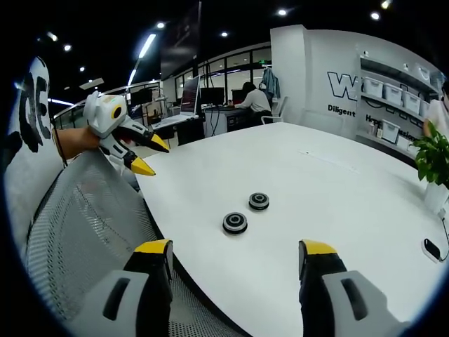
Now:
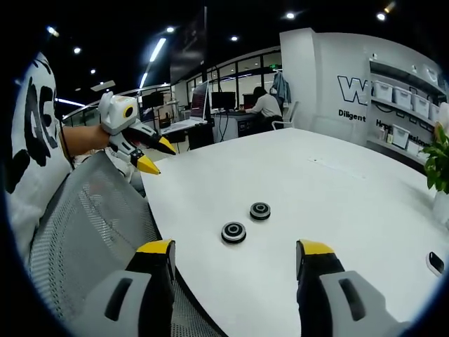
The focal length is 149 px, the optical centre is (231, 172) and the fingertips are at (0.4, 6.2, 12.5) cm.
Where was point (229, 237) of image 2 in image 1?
[230, 227]
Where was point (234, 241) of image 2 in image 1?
[236, 231]
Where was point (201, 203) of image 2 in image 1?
[198, 197]
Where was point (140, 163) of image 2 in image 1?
[134, 166]
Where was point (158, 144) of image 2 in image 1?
[151, 142]
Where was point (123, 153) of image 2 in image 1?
[115, 157]
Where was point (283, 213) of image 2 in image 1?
[280, 204]
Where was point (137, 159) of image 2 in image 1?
[130, 163]
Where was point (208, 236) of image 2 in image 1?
[208, 227]
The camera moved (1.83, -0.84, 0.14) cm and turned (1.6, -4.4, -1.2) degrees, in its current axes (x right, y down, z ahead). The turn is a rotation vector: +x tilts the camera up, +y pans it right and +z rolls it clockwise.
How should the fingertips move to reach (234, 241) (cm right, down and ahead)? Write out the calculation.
Same point in image 1: (236, 231)
Lens distortion: small
With the camera's turn undone = (236, 231) rotated by (-1.6, 4.4, 1.2) degrees = (246, 236)
Parallax in x = 246 - 234 = 12 px
Pixels from centre = 246 - 231 = 15 px
Depth = (focal length × move right - pixels from centre × move ahead) / parallax = (149 × 1.83 - 15 × 0.14) / 12 = (272.67 - 2.1) / 12 = 270.57 / 12 = 22.5 cm
Right of the camera ≈ 0.6 cm
Down from the camera ≈ 11.2 cm
Offset = (right, down, depth) - fingertips = (0.6, 11.2, 22.5) - (0.4, 6.2, 12.5) = (0.2, 5.0, 10.0) cm
If I closed now, would that point be between the fingertips? no
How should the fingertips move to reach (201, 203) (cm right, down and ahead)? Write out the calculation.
Same point in image 1: (198, 197)
Lens distortion: small
With the camera's turn undone = (198, 197) rotated by (-1.6, 4.4, 1.2) degrees = (209, 200)
Parallax in x = 209 - 201 = 8 px, too small to triangulate
Depth ≈ 34.6 cm
Right of the camera ≈ -7.0 cm
Down from the camera ≈ 7.5 cm
Offset = (right, down, depth) - fingertips = (-7.0, 7.5, 34.6) - (0.4, 6.2, 12.5) = (-7.4, 1.3, 22.1) cm
If I closed now, would that point be between the fingertips? no
